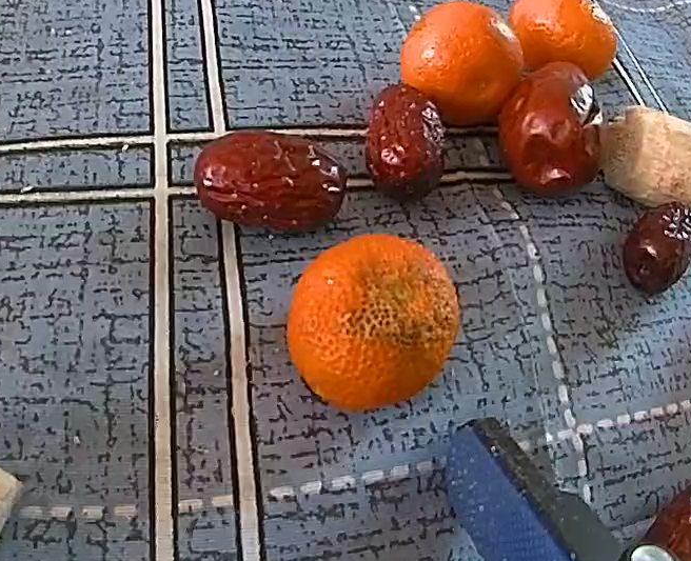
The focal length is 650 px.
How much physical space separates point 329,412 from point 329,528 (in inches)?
0.89

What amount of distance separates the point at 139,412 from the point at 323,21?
5.09 inches

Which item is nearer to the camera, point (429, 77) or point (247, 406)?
point (247, 406)

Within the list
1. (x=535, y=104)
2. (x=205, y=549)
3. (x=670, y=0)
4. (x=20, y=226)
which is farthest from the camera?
(x=670, y=0)

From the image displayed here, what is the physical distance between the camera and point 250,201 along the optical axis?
0.436ft

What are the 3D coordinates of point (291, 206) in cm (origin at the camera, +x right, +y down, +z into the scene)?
(-1.1, -1.5, 13.5)

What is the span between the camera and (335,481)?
0.376 ft

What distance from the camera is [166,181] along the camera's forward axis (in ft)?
0.467

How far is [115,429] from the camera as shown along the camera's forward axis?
4.33 inches

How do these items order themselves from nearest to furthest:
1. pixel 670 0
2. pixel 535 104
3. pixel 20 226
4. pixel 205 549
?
pixel 205 549 → pixel 20 226 → pixel 535 104 → pixel 670 0

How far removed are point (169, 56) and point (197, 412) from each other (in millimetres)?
100

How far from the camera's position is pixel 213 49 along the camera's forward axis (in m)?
0.169

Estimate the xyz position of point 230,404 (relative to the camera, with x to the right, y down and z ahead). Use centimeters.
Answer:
(-2.1, 2.3, 11.8)

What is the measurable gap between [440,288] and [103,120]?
92 millimetres

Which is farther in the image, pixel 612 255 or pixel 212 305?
pixel 612 255

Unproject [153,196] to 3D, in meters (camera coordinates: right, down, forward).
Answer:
(-0.043, -0.019, 0.139)

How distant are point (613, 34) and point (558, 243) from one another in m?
0.080

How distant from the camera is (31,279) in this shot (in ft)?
0.397

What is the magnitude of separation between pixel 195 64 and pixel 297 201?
0.193ft

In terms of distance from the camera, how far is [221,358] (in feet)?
0.403

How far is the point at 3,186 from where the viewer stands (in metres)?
0.132

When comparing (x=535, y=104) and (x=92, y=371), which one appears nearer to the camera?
(x=92, y=371)

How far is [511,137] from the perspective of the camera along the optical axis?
152mm
